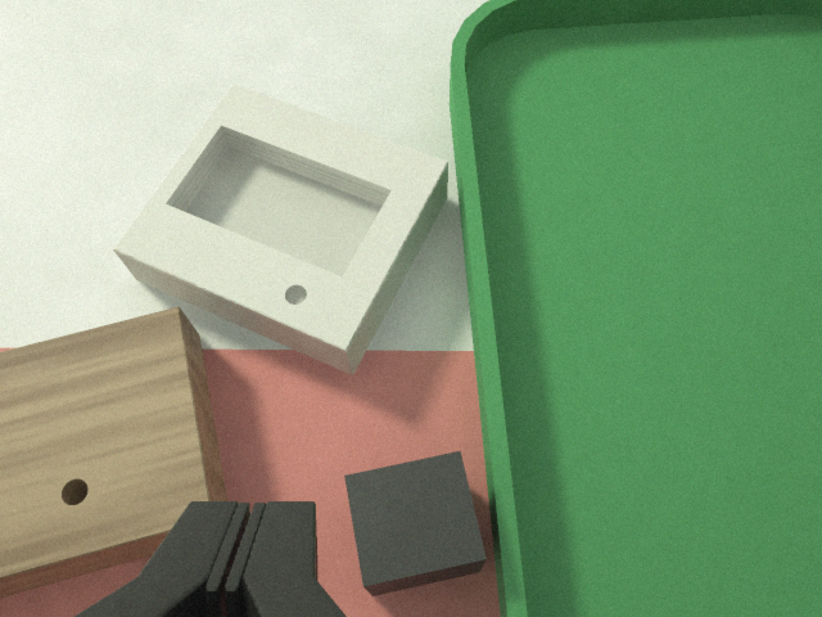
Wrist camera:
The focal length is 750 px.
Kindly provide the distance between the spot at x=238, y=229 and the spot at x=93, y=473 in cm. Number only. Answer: 12
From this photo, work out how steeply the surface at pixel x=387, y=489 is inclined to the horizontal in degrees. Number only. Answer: 0
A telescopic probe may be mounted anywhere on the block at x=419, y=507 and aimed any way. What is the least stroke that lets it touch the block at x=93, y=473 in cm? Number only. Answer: 5
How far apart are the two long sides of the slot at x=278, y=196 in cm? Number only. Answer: 5
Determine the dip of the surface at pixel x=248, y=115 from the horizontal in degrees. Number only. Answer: 0
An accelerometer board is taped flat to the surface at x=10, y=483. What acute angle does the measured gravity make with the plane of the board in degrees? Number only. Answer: 90
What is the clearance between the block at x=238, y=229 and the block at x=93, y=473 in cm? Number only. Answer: 1
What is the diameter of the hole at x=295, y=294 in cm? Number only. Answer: 1
